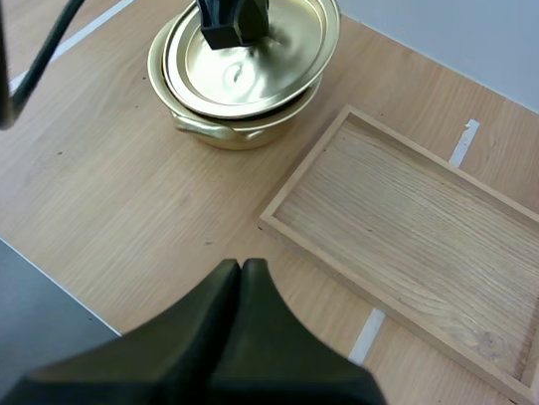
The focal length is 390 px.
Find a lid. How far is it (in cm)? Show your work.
Position in the image: (241, 82)
Edges: (168, 82), (338, 12)
Size in pixels = sqrt((338 - 168)^2 + (82 - 12)^2) = 184 px
Physical size: about 16.9 cm
Depth = focal length * physical size / size in pixels = 390 * 16.9 / 184 = 35.8 cm
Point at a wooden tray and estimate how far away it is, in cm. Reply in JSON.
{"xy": [461, 265], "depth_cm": 35.7}
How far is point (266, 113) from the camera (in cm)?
33.9
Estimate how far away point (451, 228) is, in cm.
37.3
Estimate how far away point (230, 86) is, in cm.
34.7
